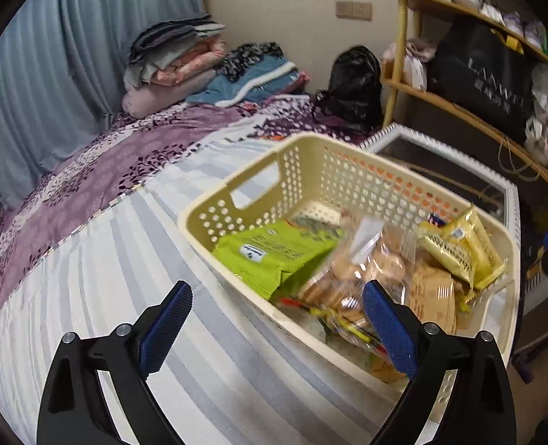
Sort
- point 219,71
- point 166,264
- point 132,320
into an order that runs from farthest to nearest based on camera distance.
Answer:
1. point 219,71
2. point 166,264
3. point 132,320

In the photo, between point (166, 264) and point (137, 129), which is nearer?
point (166, 264)

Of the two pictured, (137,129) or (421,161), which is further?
(137,129)

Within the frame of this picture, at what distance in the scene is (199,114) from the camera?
87.8cm

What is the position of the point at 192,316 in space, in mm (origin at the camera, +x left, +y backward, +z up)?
(90, -221, -104)

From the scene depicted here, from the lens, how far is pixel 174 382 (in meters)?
0.169

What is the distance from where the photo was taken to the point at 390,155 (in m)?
0.433

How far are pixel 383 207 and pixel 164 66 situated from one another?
1203 millimetres

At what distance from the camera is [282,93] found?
0.968 metres

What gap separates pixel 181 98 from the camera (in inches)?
40.55

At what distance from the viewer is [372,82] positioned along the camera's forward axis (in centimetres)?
59.5

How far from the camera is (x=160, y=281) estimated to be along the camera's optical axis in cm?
25.5

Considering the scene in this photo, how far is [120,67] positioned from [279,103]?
1120 mm

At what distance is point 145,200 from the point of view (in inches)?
16.04

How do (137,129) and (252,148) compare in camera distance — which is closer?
(252,148)

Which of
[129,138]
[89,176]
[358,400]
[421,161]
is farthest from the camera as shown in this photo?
[129,138]

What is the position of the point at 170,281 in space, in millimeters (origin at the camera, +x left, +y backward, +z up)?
(130, -253, -74)

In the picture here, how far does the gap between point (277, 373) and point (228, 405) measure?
0.195ft

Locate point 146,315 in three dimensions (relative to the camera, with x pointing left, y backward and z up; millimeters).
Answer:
(53, -76, -39)

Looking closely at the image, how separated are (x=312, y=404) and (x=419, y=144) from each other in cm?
59.9

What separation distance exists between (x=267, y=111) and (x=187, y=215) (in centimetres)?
78.4

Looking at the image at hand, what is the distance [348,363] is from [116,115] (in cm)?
160.2

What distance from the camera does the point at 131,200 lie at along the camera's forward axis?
516mm
